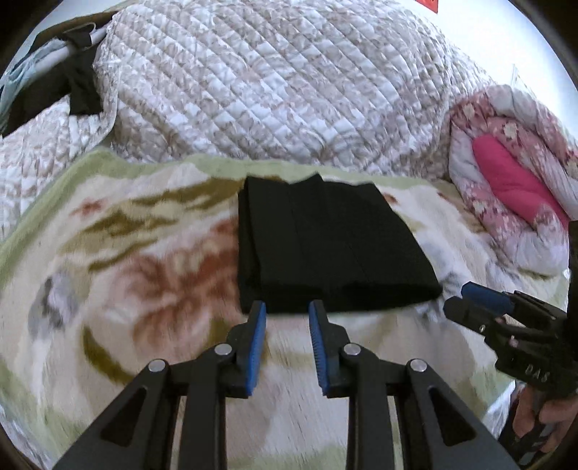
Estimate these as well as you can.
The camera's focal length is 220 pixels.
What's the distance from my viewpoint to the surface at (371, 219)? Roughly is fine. Around 26 cm.
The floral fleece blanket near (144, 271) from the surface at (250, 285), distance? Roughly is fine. Approximately 12 cm.
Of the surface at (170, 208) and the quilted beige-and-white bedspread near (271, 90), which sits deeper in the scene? The quilted beige-and-white bedspread near (271, 90), I'd say.
